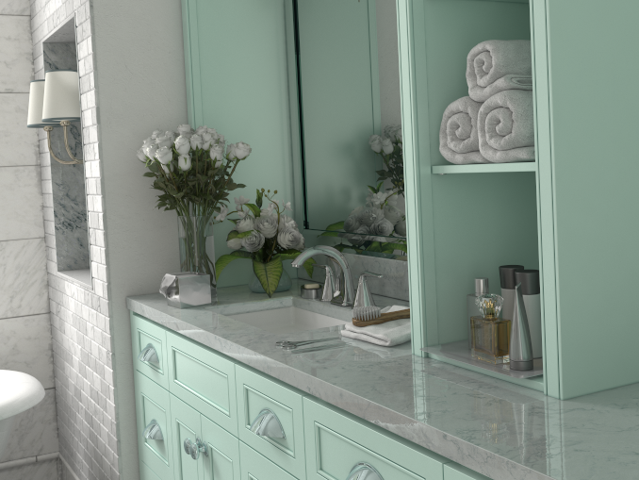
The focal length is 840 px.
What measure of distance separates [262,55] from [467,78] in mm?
1669

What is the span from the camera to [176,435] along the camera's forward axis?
2.81m

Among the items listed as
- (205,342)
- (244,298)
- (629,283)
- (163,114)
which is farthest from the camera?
(163,114)

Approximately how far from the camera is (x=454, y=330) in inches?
80.0

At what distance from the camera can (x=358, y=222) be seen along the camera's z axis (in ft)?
10.0

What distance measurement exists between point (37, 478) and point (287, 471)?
2694mm

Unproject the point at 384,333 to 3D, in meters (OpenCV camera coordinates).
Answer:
(0.17, 0.24, 2.15)

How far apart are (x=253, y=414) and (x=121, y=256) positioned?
3.95 ft

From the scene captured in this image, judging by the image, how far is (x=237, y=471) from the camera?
2350mm

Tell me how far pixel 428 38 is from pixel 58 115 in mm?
1930

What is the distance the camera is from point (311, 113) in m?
3.30

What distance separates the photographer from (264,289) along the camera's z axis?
296cm

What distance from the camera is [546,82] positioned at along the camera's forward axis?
5.12 ft

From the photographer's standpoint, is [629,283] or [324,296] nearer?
[629,283]

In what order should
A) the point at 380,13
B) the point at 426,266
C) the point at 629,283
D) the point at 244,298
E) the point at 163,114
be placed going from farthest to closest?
the point at 163,114 → the point at 244,298 → the point at 380,13 → the point at 426,266 → the point at 629,283

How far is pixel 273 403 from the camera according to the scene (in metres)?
2.10

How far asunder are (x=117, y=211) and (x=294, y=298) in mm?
766

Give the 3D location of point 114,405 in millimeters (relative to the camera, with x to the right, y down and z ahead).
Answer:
(-786, 635, 3224)

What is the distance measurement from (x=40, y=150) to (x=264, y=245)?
1663 mm

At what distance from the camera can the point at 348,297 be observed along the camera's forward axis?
276 cm

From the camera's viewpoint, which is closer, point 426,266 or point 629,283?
point 629,283

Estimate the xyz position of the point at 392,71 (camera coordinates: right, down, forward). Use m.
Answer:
(0.24, -0.56, 2.77)
